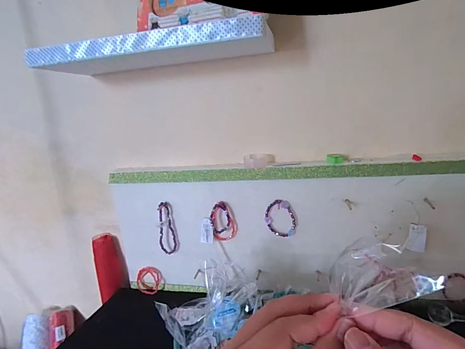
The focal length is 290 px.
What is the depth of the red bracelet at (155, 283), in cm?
71.8
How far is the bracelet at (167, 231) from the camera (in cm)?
67.6
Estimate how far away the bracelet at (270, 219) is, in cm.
62.3
